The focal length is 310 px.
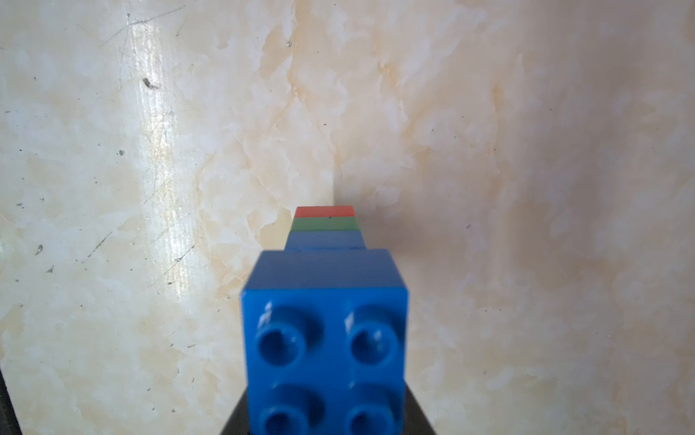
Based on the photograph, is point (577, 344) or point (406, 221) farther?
point (577, 344)

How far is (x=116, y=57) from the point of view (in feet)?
0.565

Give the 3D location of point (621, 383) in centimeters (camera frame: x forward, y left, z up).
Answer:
(28.1, -23.3, -13.1)

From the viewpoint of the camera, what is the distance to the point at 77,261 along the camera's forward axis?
0.203m

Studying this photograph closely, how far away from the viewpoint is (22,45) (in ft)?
0.541

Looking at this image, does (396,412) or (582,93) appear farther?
(582,93)

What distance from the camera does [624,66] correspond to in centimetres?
20.7

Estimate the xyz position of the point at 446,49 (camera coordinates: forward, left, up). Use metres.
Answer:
(0.192, -0.061, 0.097)

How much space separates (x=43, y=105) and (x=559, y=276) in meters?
0.370

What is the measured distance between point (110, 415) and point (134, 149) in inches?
8.04

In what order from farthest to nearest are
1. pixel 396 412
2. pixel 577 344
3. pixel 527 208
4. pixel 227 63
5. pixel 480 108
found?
pixel 577 344, pixel 527 208, pixel 480 108, pixel 227 63, pixel 396 412

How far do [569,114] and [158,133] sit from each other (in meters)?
0.269

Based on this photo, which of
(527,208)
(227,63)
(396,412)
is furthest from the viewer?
(527,208)

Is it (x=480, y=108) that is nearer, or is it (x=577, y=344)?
(x=480, y=108)

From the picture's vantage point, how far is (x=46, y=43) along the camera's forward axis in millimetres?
166

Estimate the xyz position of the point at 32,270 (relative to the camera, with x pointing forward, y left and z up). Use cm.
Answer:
(20.1, 22.1, -3.4)

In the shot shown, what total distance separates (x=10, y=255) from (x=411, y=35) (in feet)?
0.985

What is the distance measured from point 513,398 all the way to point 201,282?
0.272 metres

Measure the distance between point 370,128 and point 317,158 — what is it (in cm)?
3.9

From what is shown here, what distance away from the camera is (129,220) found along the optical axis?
0.199 m

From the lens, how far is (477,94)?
0.202 metres

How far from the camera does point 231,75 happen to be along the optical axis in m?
0.182

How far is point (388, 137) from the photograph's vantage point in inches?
7.99
